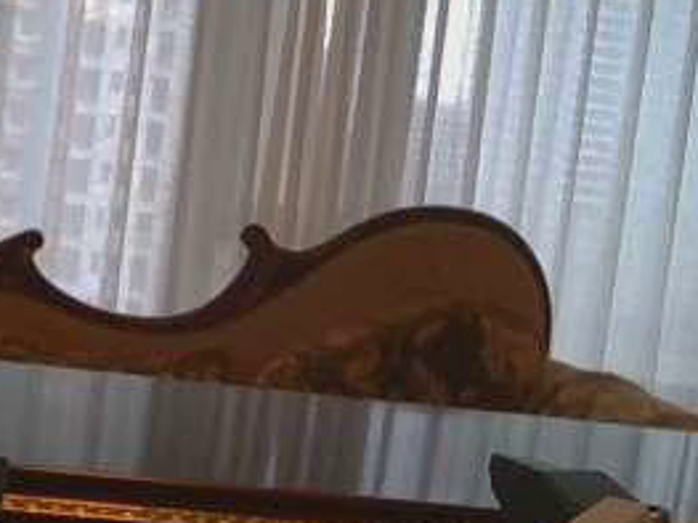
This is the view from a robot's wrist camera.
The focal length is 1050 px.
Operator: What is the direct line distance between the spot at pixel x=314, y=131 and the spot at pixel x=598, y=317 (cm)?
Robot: 113.3 centimeters
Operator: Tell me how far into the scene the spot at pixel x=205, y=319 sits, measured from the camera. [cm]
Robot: 260.2 centimeters
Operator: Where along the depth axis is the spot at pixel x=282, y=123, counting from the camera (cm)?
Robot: 325.1 centimeters
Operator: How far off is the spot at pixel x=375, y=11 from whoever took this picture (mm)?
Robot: 3320 millimeters
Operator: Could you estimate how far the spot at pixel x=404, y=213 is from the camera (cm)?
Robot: 272.5 centimeters
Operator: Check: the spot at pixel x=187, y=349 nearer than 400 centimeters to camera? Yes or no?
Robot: yes
